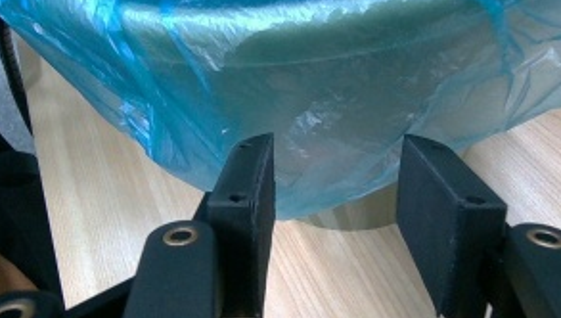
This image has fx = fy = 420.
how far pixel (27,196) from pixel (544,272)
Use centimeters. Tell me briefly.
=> The direct distance between pixel (27,196) and pixel (544,272) works out to 36.4 cm.
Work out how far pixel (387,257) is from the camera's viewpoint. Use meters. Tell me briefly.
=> Looking through the camera, pixel (387,257) is about 0.248 m away.
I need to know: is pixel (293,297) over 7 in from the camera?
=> yes
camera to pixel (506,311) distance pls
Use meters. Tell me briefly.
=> Measured from the camera, pixel (506,311) is 0.069 m away.
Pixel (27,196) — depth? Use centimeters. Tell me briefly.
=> Pixel (27,196) has a depth from the camera of 33.4 cm.
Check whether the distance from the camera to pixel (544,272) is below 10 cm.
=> yes
